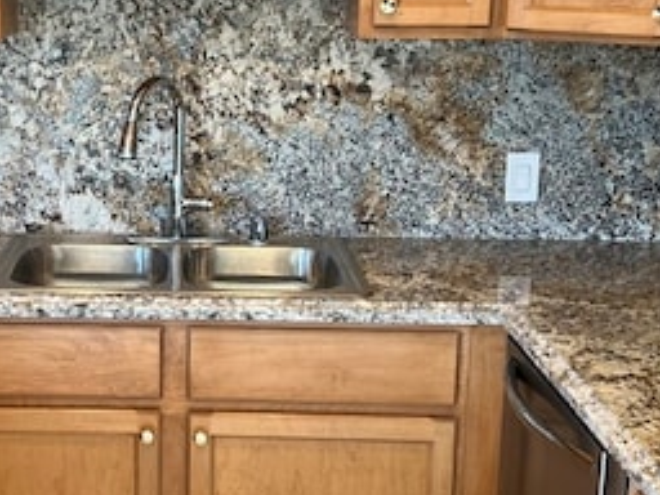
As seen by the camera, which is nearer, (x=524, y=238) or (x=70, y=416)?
(x=70, y=416)

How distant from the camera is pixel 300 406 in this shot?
251cm

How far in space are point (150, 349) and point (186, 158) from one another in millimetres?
629

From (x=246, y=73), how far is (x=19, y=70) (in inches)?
21.8

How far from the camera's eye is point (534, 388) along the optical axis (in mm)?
2306

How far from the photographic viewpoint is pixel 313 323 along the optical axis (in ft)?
8.05

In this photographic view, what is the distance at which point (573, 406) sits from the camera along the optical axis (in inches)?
80.5

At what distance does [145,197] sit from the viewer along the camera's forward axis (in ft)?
9.56

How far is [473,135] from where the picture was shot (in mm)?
2966

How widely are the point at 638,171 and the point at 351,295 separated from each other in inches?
35.7

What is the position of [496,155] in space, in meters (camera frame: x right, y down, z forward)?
(0.39, -0.22, 2.98)

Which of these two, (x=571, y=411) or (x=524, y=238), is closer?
(x=571, y=411)

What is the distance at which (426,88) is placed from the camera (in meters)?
2.94

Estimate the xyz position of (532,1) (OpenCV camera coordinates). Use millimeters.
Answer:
(415, -515, 2573)

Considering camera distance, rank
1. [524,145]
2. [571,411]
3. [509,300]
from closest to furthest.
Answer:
[571,411] < [509,300] < [524,145]

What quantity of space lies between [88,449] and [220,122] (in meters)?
0.88

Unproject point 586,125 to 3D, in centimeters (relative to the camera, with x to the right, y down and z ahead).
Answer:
(60, -30, 298)

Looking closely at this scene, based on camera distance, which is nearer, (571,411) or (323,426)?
(571,411)

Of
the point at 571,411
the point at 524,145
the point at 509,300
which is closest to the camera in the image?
the point at 571,411

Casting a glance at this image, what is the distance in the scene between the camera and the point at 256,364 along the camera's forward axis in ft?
8.15

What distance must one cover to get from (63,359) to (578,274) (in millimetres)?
1140

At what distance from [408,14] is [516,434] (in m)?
0.91

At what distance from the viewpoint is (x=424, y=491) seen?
8.43 feet
